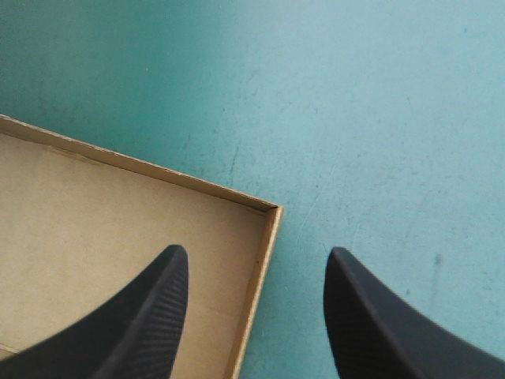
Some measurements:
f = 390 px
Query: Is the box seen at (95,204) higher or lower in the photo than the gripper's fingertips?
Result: higher
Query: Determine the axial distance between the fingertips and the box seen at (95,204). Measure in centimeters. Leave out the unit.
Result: 21.9
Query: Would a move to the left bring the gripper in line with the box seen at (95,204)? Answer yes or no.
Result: yes
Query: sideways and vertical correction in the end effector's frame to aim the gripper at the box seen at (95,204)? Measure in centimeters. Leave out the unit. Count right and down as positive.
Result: [-14.4, 8.1]
